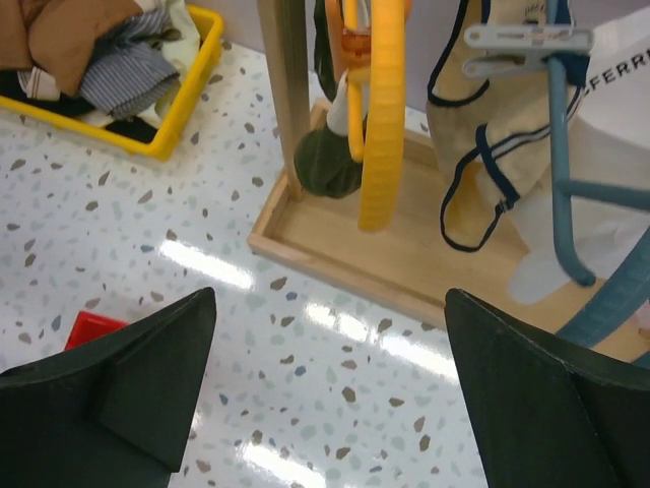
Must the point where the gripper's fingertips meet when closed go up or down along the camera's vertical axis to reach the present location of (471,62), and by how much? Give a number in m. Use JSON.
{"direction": "up", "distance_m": 0.114}

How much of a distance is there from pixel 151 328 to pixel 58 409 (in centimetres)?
3.7

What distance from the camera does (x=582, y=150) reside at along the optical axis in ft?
0.68

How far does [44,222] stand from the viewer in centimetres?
58.2

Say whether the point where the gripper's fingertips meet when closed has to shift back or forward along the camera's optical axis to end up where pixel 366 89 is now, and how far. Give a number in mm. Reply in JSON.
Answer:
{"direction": "forward", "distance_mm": 28}

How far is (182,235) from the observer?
579 millimetres

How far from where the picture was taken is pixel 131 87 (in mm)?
548

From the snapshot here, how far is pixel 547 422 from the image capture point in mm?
78

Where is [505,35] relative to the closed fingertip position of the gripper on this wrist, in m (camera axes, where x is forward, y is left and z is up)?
(0.035, -0.082, 0.118)

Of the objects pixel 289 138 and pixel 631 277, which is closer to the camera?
pixel 631 277

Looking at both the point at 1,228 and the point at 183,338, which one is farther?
the point at 1,228

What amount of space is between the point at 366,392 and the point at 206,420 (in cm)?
21.1

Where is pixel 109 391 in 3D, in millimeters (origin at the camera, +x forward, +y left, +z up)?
(80, 45, -29)

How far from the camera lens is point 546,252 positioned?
261 millimetres

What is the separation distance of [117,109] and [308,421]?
496 mm

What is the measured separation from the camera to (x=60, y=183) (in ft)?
1.96

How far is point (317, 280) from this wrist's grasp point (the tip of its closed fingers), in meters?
0.41

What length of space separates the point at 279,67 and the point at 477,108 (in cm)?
16.7

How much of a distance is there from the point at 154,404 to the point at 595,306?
0.438 feet

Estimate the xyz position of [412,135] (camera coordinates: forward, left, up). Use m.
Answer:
(0.569, -0.114, 0.163)

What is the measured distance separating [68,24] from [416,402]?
0.68 meters

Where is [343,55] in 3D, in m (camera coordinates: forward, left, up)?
(0.181, -0.005, 0.088)

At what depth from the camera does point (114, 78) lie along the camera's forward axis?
543 mm

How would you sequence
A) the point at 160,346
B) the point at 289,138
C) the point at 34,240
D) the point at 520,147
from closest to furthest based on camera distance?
the point at 160,346
the point at 520,147
the point at 289,138
the point at 34,240

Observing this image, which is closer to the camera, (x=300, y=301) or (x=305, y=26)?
(x=305, y=26)

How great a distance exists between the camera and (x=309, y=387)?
20.80 inches

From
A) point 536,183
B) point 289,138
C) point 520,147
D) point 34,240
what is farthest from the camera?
point 34,240
